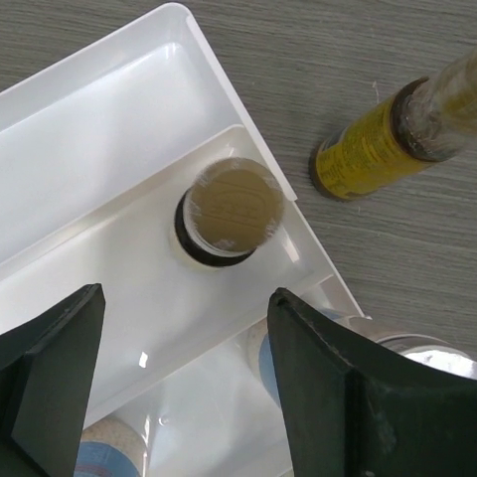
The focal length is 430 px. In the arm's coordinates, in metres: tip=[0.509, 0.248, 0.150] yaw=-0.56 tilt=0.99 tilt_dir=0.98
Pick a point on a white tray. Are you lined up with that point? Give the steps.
White tray: at (10, 211)
Spot straight below the gripper: (178, 294)
Offset right in the image ≈ -0.106 m
Offset up in the image ≈ 0.053 m
Image right, in the arm's axes = (cos(yaw), sin(yaw)) = (cos(-0.56), sin(-0.56)) = (0.847, -0.531)
Image up, in the arm's axes = (-sin(yaw), cos(yaw)) = (0.531, 0.847)
Move = offset right × image right + offset up × image up = -0.106 × (0.847, -0.531) + 0.053 × (0.531, 0.847) = (-0.062, 0.101) m
New position = tip + move = (0.509, 0.248) + (-0.062, 0.101) = (0.447, 0.349) m
Length of the move = √((-0.062)² + 0.101²) = 0.119 m
Lined up (within 0.02 m)? 0.119 ≥ 0.02, so no
